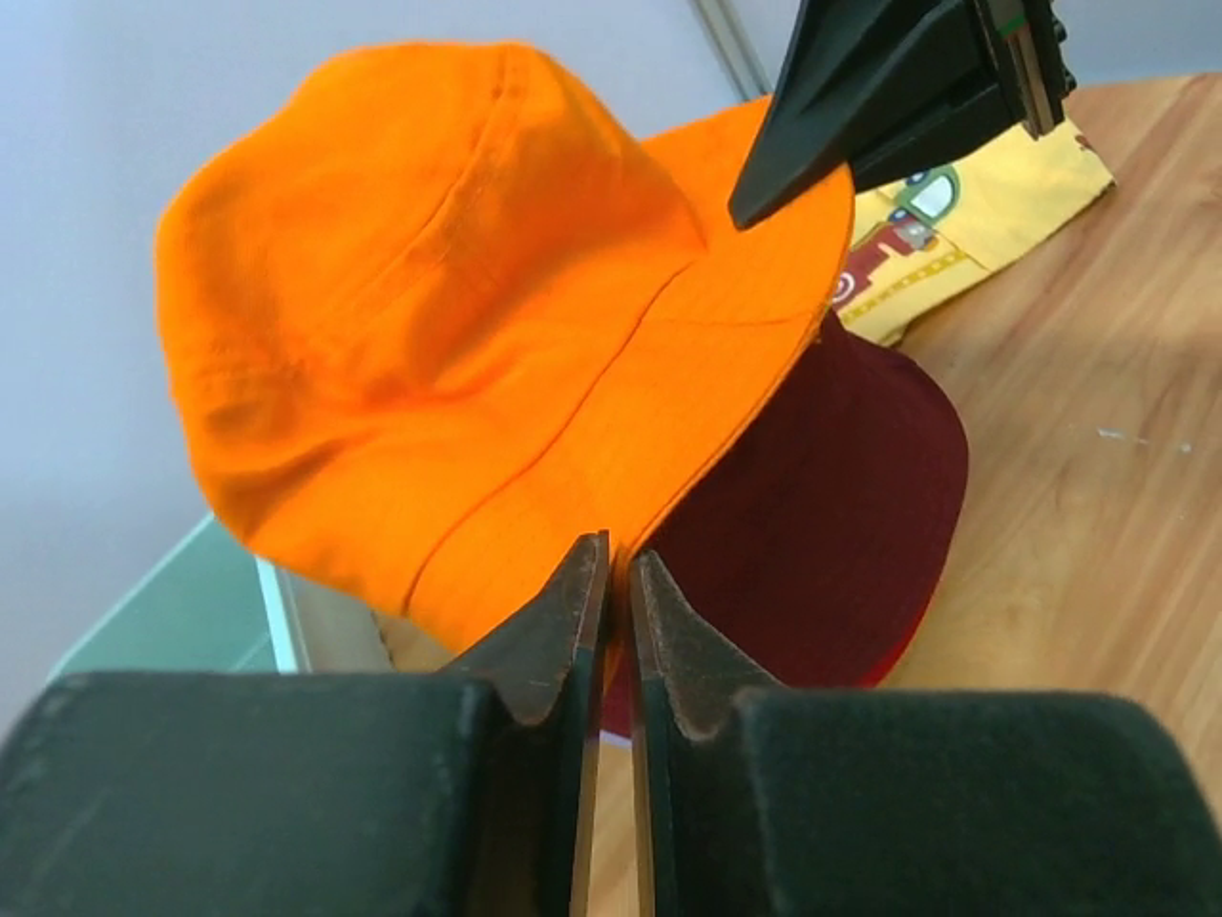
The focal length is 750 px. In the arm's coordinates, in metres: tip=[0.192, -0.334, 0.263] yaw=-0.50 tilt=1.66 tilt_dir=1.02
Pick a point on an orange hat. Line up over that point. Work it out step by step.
Orange hat: at (472, 323)
Going straight down, the gripper lands at: (950, 897)
Gap right in the picture ≈ -0.028 m
Gap up in the picture ≈ 0.068 m
Picture right, in the arm's axes = (cos(yaw), sin(yaw)) = (cos(-0.50), sin(-0.50)) = (0.878, -0.479)
Picture up, in the arm's axes = (-sin(yaw), cos(yaw)) = (0.479, 0.878)
Move = gap right × picture right + gap up × picture up = -0.028 × (0.878, -0.479) + 0.068 × (0.479, 0.878) = (0.008, 0.073) m
Goal = tip + move = (0.192, -0.334) + (0.008, 0.073) = (0.200, -0.261) m
Distance to move = √(0.008² + 0.073²) = 0.073 m
Lined up already (within 0.02 m)? 0.073 ≥ 0.02, so no
